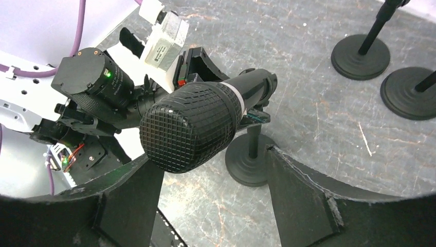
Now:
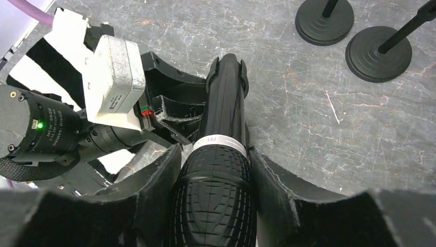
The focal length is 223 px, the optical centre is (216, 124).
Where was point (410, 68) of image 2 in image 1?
out of view
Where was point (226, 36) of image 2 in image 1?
[265, 64]
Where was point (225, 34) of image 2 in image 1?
[264, 62]
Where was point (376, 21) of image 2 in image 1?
[413, 62]
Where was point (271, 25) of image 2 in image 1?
[307, 58]
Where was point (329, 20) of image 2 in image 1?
[365, 57]
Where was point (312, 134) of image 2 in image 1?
[342, 162]
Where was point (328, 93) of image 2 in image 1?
[361, 124]
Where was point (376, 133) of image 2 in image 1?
[412, 170]
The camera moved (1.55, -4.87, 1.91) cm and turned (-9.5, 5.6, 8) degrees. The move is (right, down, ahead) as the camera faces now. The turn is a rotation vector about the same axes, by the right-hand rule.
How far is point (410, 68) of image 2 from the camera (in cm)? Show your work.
Match in image 1: out of view, so can't triangulate
Depth ≈ 42.0 cm
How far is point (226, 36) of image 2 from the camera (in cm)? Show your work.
Match in image 1: (265, 64)
Lens distortion: small
Corrected for the turn = (265, 64) rotated by (9.5, -5.6, -8) degrees = (233, 18)
Disparity in y = 18 - 36 = -18 px
Pixels from centre = 18 - 124 = -106 px
Depth = (focal length · move down - pixels from centre · move ahead) / disparity = (223 · (-4.87) - (-106) · 1.91) / (-18) = (-1086.01 - (-202.46)) / (-18) = -883.55 / (-18) = 49.1 cm
